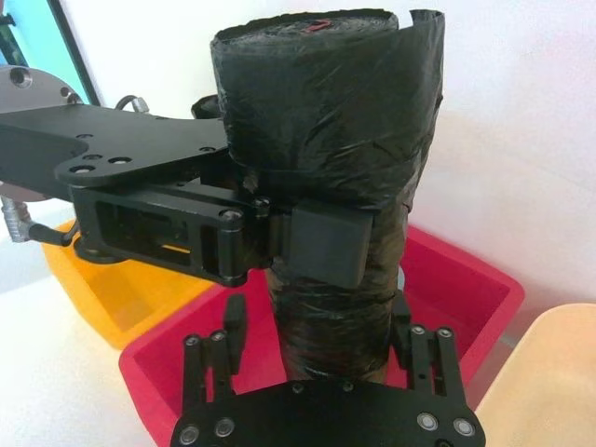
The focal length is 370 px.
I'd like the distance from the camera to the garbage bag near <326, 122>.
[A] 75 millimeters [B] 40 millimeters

[A]

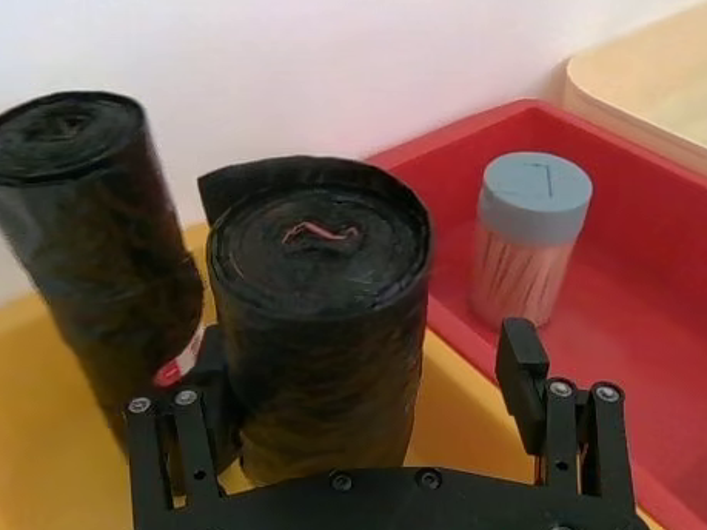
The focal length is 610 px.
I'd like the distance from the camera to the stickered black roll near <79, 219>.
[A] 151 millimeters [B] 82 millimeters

[A]

